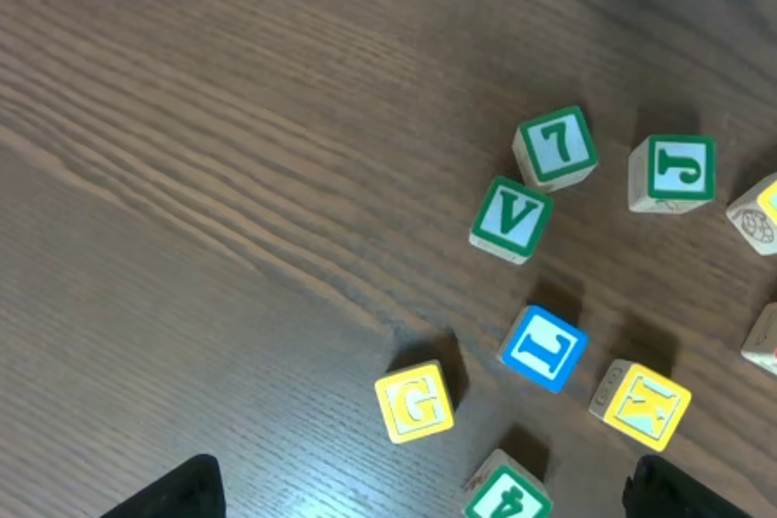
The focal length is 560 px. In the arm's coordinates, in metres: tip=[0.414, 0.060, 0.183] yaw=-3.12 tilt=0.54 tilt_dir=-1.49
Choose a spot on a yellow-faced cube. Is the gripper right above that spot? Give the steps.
Yellow-faced cube: pixel (413, 399)
Spot straight below the gripper: (430, 395)
Gap right in the image ≈ -0.007 m
Gap up in the image ≈ -0.002 m
Image right, in the arm's axes = (cos(yaw), sin(yaw)) = (cos(-3.12), sin(-3.12)) = (-1.000, -0.022)
Image up, in the arm's axes = (-sin(yaw), cos(yaw)) = (0.022, -1.000)
Move = gap right × image right + gap up × image up = -0.007 × (-1.000, -0.022) + (-0.002) × (0.022, -1.000) = (0.007, 0.002) m
New position = tip + move = (0.414, 0.060) + (0.007, 0.002) = (0.421, 0.062) m
Length of the move = √(0.007² + 0.002²) = 0.007 m
Lined up (within 0.02 m)? 0.007 < 0.02, so yes
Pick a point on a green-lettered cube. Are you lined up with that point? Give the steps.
Green-lettered cube: pixel (670, 163)
Spot straight below the gripper: (430, 395)
Gap right in the image ≈ 0.109 m
Gap up in the image ≈ 0.106 m
Image right, in the arm's axes = (cos(yaw), sin(yaw)) = (cos(-3.12), sin(-3.12)) = (-1.000, -0.022)
Image up, in the arm's axes = (-sin(yaw), cos(yaw)) = (0.022, -1.000)
Move = gap right × image right + gap up × image up = 0.109 × (-1.000, -0.022) + 0.106 × (0.022, -1.000) = (-0.107, -0.108) m
New position = tip + move = (0.414, 0.060) + (-0.107, -0.108) = (0.307, -0.048) m
Length of the move = √((-0.107)² + (-0.108)²) = 0.152 m
Lined up (within 0.02 m)? 0.152 ≥ 0.02, so no
